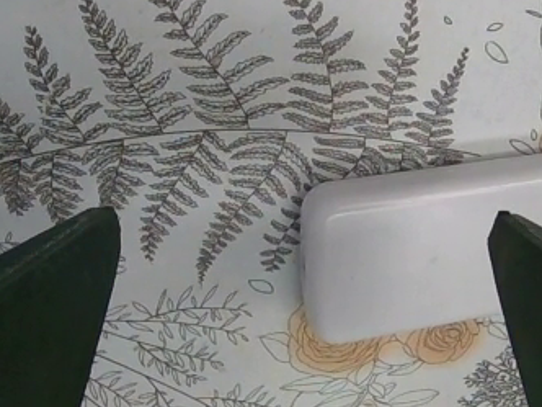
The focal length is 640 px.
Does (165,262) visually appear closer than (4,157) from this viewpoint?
No

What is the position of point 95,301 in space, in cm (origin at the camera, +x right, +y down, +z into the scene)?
(-3.7, 2.1, 14.1)

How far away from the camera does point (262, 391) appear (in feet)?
0.775

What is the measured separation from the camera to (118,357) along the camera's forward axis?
0.218 meters

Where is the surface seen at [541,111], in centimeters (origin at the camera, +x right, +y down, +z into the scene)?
(8.9, -3.0, 20.3)

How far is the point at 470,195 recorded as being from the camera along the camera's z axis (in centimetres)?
19.2

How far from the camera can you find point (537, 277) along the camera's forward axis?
0.119m

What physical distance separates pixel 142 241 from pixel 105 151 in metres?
0.032

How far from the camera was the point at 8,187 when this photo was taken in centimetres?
18.5

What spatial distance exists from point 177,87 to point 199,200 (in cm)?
3.6

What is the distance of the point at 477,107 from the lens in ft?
0.650

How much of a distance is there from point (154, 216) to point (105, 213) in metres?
0.047

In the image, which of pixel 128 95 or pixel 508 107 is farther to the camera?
pixel 508 107

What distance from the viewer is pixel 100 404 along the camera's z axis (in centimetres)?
22.6

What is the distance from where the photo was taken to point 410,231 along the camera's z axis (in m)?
0.194

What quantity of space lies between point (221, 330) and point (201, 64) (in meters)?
0.092

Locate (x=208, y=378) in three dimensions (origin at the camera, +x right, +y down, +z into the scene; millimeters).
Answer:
(-21, 60, 229)

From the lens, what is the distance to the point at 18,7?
16.3cm

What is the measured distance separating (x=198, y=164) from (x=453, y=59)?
83mm

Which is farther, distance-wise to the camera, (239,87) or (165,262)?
(165,262)

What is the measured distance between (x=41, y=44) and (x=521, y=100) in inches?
5.69
